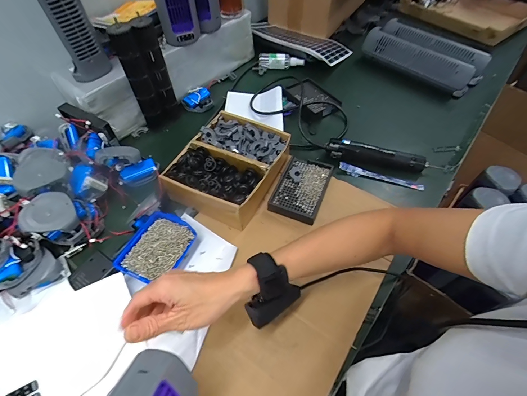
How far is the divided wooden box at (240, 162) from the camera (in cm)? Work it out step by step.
Edge pixels: (253, 120), (199, 212)
Real size parallel to the image plane ≈ 20.8 cm
Size in the image = √((253 - 199)² + (212 - 120)²) = 107 px
Focal length ≈ 280 px
Depth = focal length × real size / size in the image = 280 × 20.8 / 107 = 54.4 cm
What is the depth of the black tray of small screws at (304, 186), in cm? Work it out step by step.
Edge pixels: (310, 160), (288, 217)
Real size parallel to the image plane ≈ 11.9 cm
Size in the image = √((310 - 288)² + (217 - 160)²) = 61 px
Depth = focal length × real size / size in the image = 280 × 11.9 / 61 = 54.6 cm
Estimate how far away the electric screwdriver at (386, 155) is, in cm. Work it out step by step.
Edge pixels: (325, 146), (444, 170)
Real size parallel to the image plane ≈ 25.5 cm
Size in the image = √((444 - 325)² + (170 - 146)²) = 121 px
Depth = focal length × real size / size in the image = 280 × 25.5 / 121 = 59.0 cm
